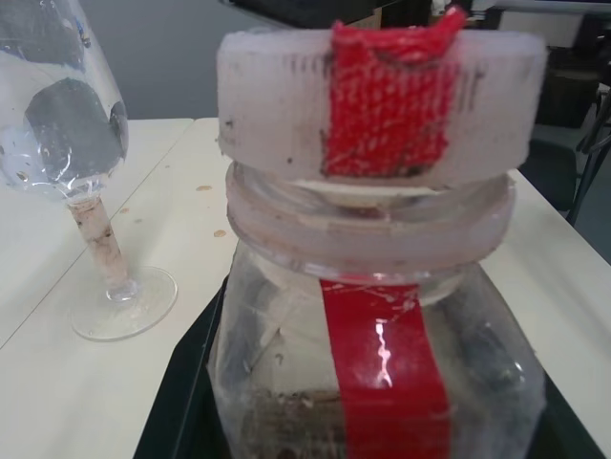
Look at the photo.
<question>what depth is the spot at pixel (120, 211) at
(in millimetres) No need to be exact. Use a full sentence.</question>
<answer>The camera's distance to the spot at pixel (120, 211) comes out to 361 mm.</answer>
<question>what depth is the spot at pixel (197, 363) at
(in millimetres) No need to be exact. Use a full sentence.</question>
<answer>The camera's distance to the spot at pixel (197, 363) comes out to 65 mm.</answer>
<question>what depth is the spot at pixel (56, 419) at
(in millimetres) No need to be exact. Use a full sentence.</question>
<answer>The camera's distance to the spot at pixel (56, 419) comes out to 192 mm.</answer>
